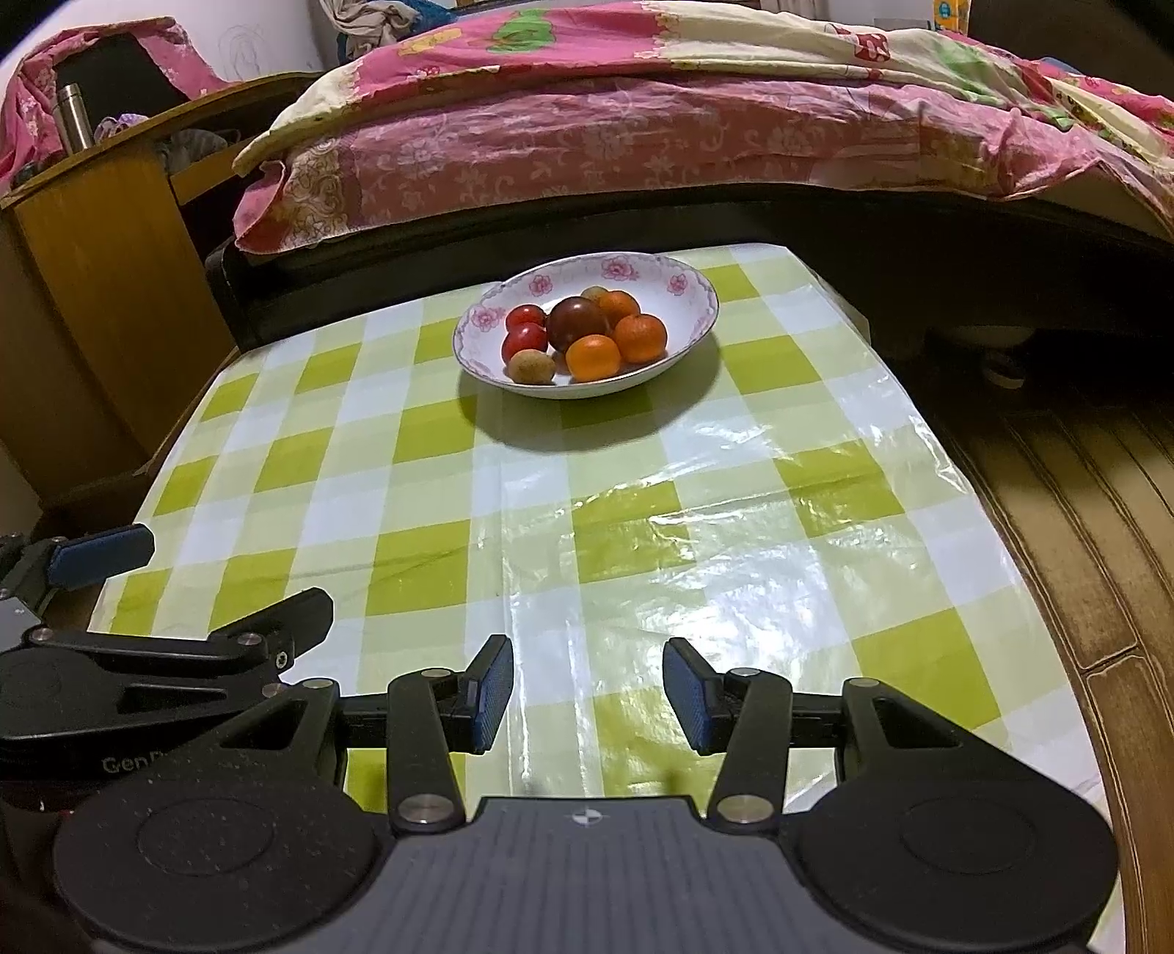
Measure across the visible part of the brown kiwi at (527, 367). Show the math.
Actual size ~ 3.2 cm
Endpoints: (505, 367), (556, 367)
Size in pixels = 556 - 505 = 51 px
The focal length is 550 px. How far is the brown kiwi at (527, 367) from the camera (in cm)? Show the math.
Depth = focal length * actual size / size in pixels = 550 * 3.2 / 51 = 34.5 cm
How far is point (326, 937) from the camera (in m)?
0.03
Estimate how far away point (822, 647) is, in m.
0.21
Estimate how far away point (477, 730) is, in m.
0.09
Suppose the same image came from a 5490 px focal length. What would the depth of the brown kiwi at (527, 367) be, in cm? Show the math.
Depth = focal length * actual size / size in pixels = 5490 * 3.2 / 51 = 344.5 cm
